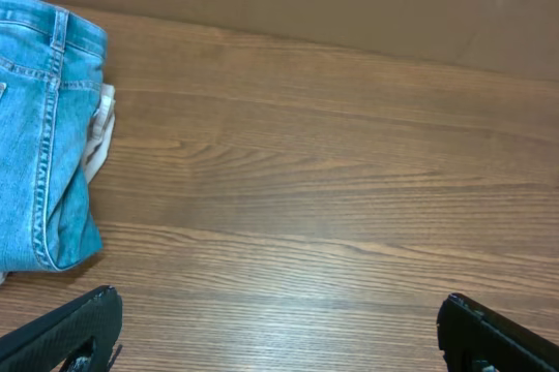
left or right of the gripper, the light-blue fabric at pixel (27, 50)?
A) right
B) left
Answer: B)
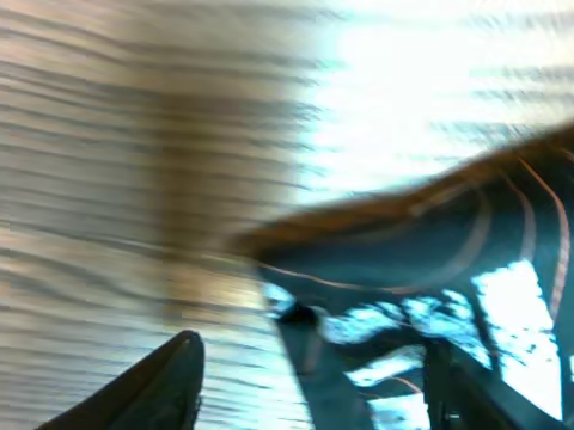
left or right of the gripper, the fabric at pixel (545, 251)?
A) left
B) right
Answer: B)
